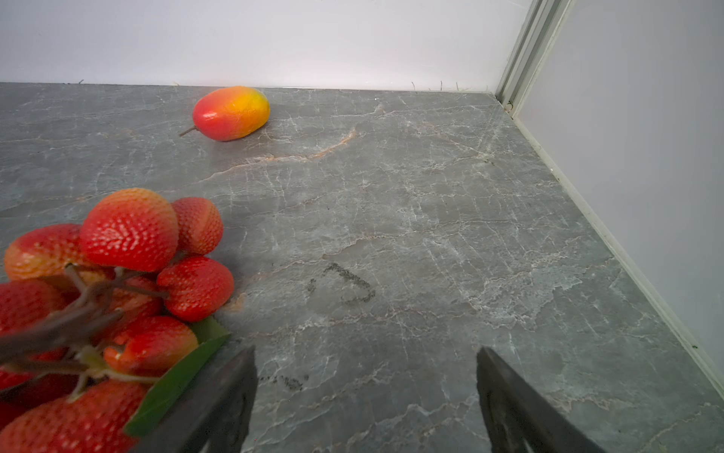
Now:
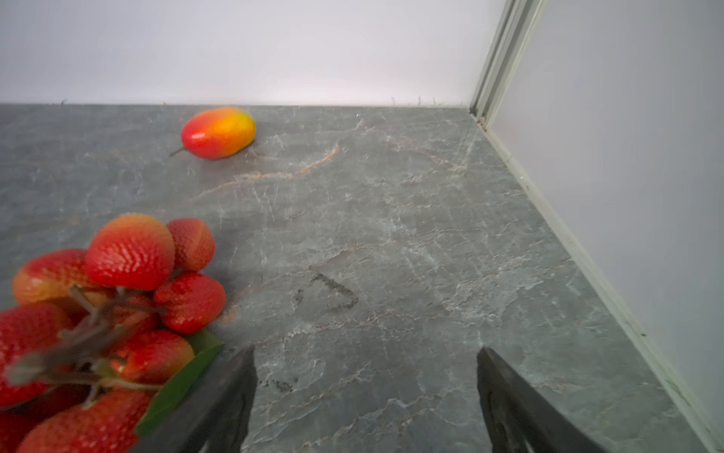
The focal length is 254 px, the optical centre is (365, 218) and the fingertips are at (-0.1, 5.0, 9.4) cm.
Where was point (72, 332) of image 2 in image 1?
[57, 314]
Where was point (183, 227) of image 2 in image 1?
[189, 206]
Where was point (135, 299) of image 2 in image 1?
[136, 281]
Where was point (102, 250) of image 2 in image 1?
[97, 226]
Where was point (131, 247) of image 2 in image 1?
[129, 223]
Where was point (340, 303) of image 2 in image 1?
[356, 296]
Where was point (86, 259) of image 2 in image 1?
[81, 234]
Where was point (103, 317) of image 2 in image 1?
[94, 298]
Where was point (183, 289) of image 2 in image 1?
[187, 273]
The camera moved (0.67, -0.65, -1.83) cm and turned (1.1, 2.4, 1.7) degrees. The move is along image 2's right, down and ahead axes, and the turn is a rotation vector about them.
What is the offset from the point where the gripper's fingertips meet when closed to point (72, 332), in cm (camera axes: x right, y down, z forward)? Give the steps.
Same point in image 1: (57, 314)
Lens distortion: small
Corrected for the turn = (57, 314) rotated by (-1.1, -2.4, -1.7) degrees = (30, 335)
Disparity in x = 30 − 72 = -42 px
Pixels from centre = 30 − 365 = -335 px
Depth = (focal length × move right − pixels from centre × move ahead) ÷ disparity = (254 × 0.67 − (-335) × (-1.83)) ÷ (-42) = (170.18 − 613.05) ÷ (-42) = -442.87 ÷ (-42) = 10.5 cm
Right of the camera ≈ -12.2 cm
Down from the camera ≈ 4.4 cm
Offset = (right, down, depth) − fingertips = (-12.2, 4.4, 10.5) − (-0.1, 5.0, 9.4) = (-12.1, -0.6, 1.1) cm
Between the fingers? no
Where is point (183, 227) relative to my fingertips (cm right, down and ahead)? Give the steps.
Same point in image 1: (189, 206)
Lens distortion: small, but non-square pixels can throw off triangulation
Depth by eye ≈ 17.6 cm
Right of the camera ≈ -12.7 cm
Down from the camera ≈ 0.5 cm
Offset = (right, down, depth) − fingertips = (-12.7, 0.5, 17.6) − (-0.1, 5.0, 9.4) = (-12.6, -4.5, 8.2) cm
Between the fingers? no
